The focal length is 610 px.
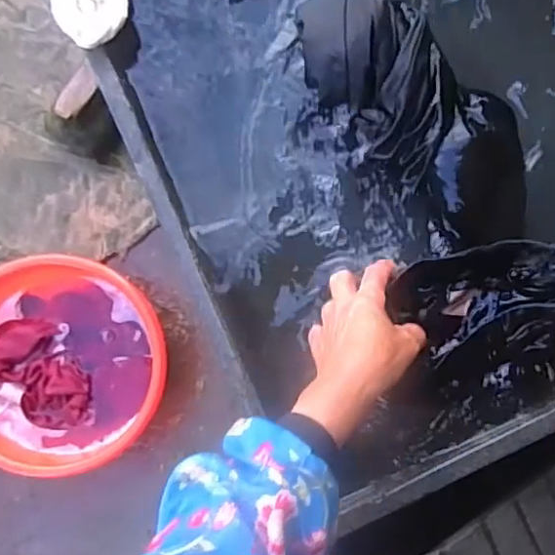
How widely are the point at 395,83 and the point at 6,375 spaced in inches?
35.86

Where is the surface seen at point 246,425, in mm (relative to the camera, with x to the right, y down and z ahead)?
(-16, 97, 399)

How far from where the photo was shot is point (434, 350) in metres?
0.527

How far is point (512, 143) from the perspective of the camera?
0.538m

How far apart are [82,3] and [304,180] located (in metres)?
0.227

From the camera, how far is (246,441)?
385mm

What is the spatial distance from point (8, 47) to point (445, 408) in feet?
3.621

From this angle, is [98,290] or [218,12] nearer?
[218,12]

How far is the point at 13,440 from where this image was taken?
1151mm

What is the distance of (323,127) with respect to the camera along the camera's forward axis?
54.5 cm

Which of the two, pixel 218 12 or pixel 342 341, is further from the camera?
pixel 218 12

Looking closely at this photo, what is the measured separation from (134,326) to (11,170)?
37.9cm

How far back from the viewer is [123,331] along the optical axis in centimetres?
116.7

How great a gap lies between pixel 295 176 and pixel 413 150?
0.347 feet

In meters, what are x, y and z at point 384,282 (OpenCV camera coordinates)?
(0.092, 0.005, 0.492)

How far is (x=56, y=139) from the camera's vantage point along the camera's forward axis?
1.215m

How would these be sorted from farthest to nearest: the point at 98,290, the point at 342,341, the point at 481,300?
the point at 98,290, the point at 481,300, the point at 342,341

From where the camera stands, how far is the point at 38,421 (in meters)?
1.150

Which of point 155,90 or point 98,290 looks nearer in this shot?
point 155,90

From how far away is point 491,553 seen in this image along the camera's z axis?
0.489 metres

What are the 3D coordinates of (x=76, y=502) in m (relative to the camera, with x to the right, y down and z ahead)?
(-0.349, 0.416, 1.190)

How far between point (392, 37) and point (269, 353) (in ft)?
0.974

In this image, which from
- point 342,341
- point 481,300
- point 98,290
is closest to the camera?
point 342,341
